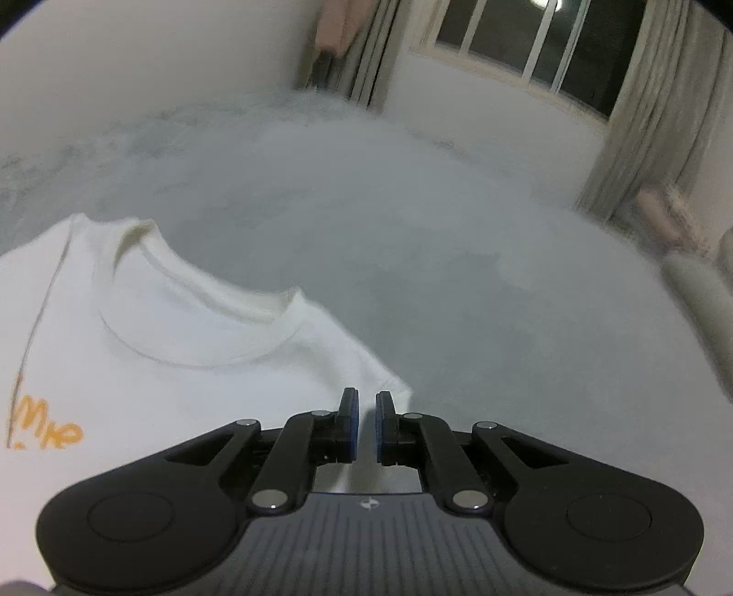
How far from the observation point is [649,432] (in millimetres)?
188

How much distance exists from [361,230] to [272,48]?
2.03 metres

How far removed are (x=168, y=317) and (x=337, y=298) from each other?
0.352 ft

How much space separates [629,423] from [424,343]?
6.78 inches

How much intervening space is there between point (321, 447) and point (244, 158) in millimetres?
426

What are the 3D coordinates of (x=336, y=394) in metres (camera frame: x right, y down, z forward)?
(-0.014, 0.032, 0.139)

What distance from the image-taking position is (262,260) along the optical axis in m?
0.23

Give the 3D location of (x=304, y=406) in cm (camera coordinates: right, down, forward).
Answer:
(-2.8, 3.7, 14.0)

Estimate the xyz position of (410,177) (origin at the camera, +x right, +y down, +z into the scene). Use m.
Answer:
(0.060, -0.208, 0.473)

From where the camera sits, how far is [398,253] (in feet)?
0.93

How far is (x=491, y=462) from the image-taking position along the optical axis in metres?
0.07

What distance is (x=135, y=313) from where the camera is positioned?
0.16m

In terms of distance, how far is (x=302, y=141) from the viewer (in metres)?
0.51

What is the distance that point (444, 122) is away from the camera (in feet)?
6.34

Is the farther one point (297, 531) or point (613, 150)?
point (613, 150)

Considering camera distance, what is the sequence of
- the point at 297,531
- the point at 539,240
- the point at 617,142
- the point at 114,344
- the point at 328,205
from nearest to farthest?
1. the point at 297,531
2. the point at 114,344
3. the point at 328,205
4. the point at 539,240
5. the point at 617,142

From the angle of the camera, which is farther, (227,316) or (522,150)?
(522,150)

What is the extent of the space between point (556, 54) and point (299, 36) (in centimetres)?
170.0

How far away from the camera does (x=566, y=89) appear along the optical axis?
5.220 ft

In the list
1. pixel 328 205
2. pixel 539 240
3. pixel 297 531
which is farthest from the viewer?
pixel 539 240

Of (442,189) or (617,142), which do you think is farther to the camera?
(617,142)

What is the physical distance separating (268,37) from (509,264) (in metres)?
2.04

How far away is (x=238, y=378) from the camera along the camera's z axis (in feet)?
0.49
